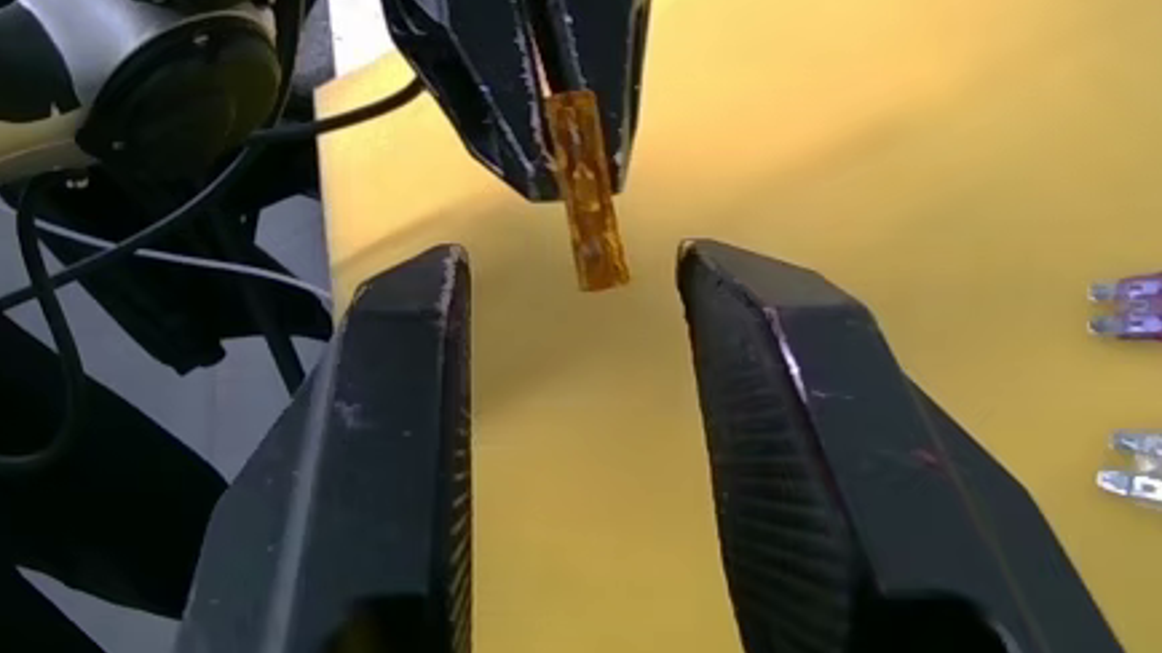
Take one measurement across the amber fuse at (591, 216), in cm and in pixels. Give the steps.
True size ≈ 2.0 cm
Endpoints: (567, 91), (605, 288)
Size in pixels = √((605 - 567)² + (288 - 91)²) = 201 px
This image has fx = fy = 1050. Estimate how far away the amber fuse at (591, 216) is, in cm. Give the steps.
Depth = focal length · true size / size in pixels = 1050 · 2.0 / 201 = 10.4 cm
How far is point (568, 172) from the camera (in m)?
0.101
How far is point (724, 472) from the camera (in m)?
0.090
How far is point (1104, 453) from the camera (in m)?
0.233
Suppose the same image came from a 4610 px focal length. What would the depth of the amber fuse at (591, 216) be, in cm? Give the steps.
Depth = focal length · true size / size in pixels = 4610 · 2.0 / 201 = 45.9 cm
